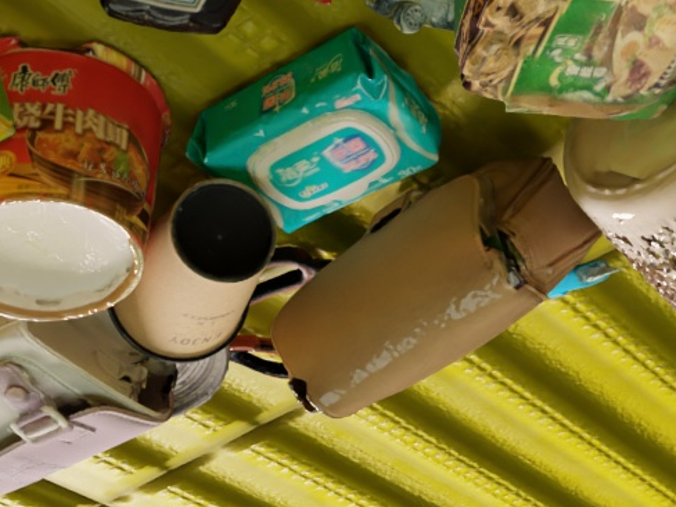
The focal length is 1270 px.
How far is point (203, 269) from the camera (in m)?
0.711
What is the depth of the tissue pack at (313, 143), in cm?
73.5
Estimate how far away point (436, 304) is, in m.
0.726
